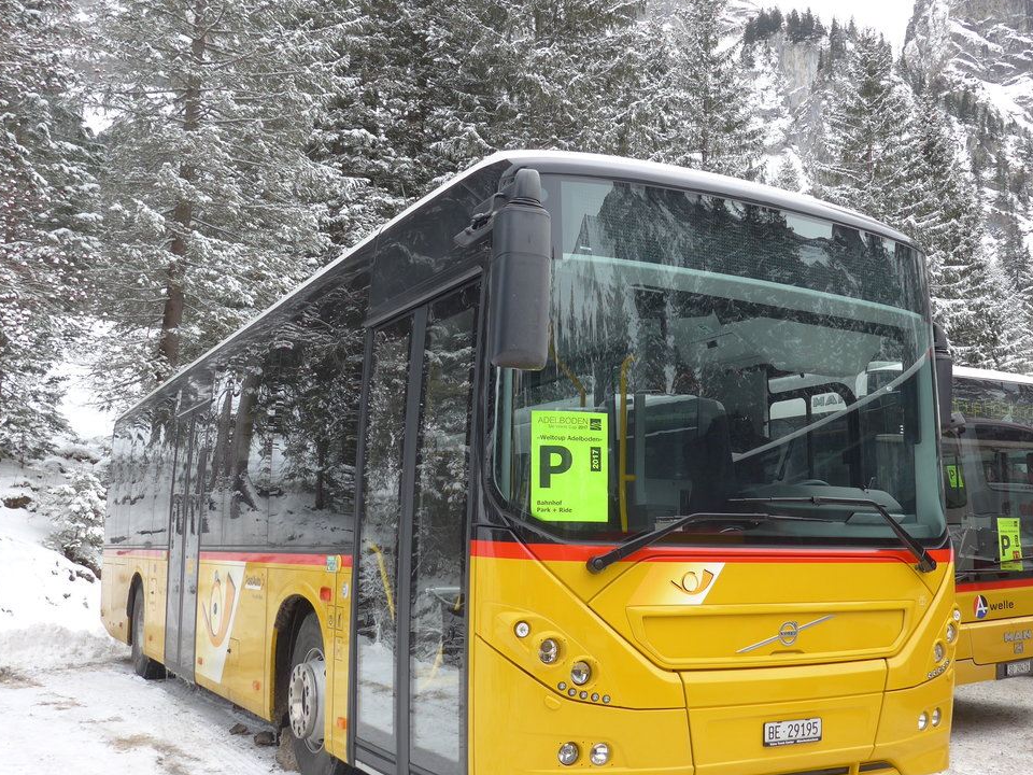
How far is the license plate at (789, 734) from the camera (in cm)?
438.6
